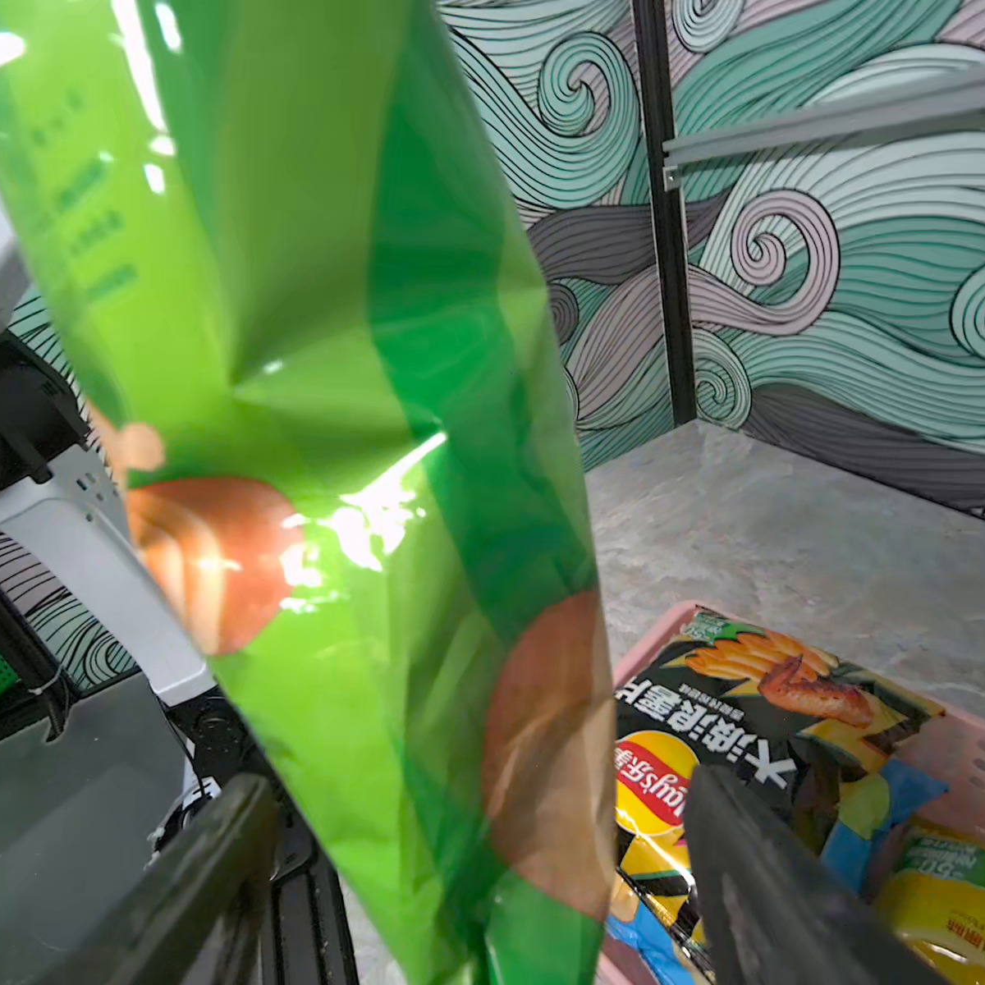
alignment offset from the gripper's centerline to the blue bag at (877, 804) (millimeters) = right: 244, down: 221
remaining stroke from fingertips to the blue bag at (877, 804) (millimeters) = 157
